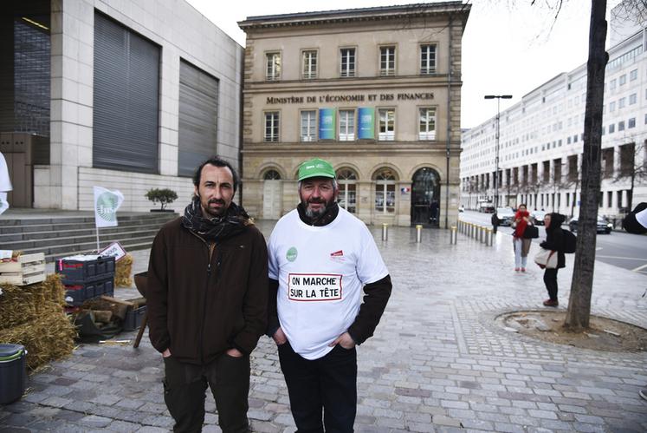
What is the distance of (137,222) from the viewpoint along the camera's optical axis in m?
16.3

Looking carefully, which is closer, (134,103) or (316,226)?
(316,226)

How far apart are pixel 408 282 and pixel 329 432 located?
24.7ft

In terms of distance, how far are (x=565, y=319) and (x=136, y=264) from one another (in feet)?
33.6

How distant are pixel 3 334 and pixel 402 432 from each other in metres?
3.97

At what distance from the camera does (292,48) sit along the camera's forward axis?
31297 mm

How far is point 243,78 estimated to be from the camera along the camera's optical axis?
107 feet

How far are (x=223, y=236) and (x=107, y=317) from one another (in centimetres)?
399

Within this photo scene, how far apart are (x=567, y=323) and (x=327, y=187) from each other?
17.4ft

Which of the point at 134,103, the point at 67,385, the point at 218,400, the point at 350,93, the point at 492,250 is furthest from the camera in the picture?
the point at 350,93

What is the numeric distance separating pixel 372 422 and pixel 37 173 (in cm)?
1867

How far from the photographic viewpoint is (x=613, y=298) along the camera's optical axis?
338 inches

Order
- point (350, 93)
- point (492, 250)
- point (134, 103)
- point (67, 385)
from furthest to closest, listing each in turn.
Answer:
1. point (350, 93)
2. point (134, 103)
3. point (492, 250)
4. point (67, 385)

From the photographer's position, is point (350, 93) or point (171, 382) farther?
point (350, 93)

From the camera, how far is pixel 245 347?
2.61 meters

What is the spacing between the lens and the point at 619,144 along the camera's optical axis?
56281 millimetres

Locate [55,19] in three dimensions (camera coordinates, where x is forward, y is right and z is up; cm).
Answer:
(1691, -1078, 792)

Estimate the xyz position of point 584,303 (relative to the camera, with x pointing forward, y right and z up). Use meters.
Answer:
(6.08, 3.78, -1.26)

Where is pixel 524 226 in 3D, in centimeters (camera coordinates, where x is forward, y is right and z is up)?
(1172, 561, -27)

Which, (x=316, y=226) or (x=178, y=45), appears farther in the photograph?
(x=178, y=45)

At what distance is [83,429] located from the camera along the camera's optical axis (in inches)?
133

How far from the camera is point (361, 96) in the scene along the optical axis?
98.1 ft

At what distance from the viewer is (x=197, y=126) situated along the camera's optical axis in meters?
27.2
